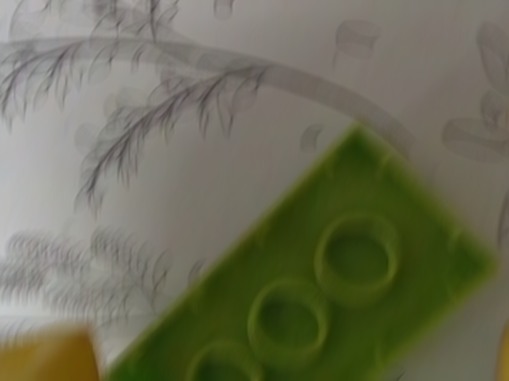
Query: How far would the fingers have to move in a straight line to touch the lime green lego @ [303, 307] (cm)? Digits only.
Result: 0.8
